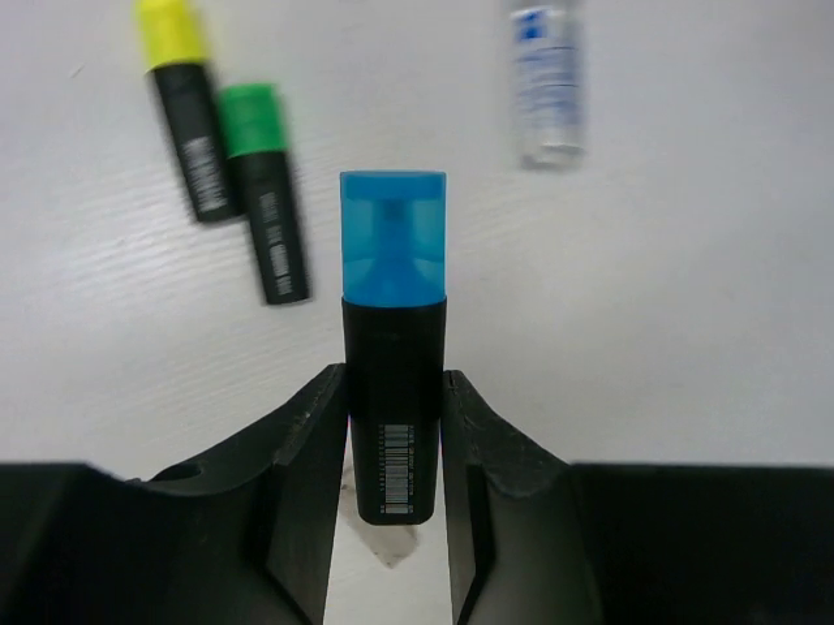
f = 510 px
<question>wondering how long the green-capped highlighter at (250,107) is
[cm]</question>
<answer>I make the green-capped highlighter at (250,107) about 10.3 centimeters.</answer>
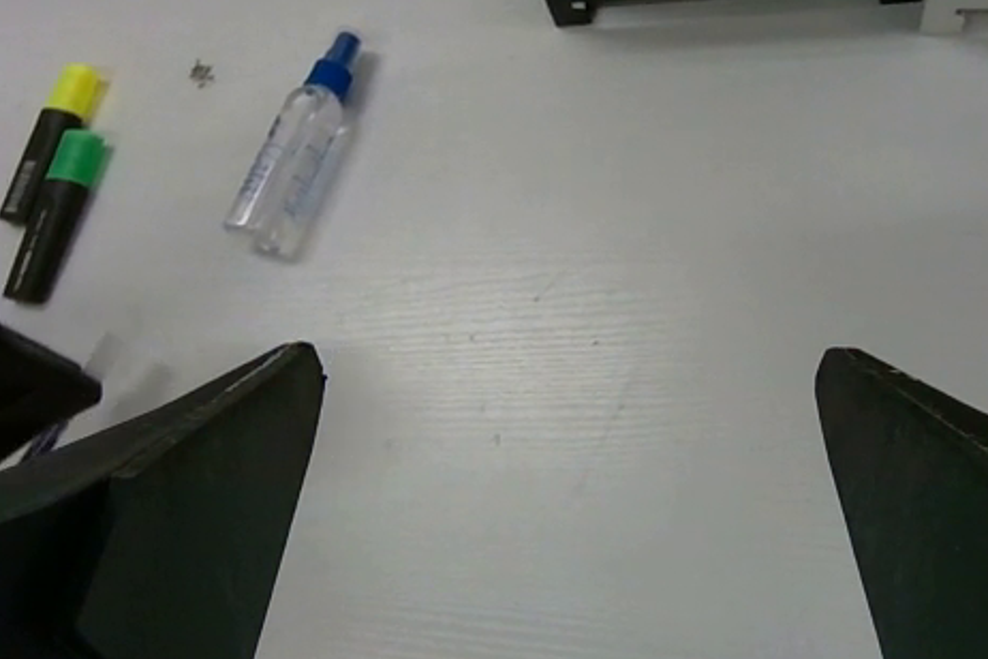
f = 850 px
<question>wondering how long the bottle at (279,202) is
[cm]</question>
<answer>I make the bottle at (279,202) about 13.0 centimeters.</answer>
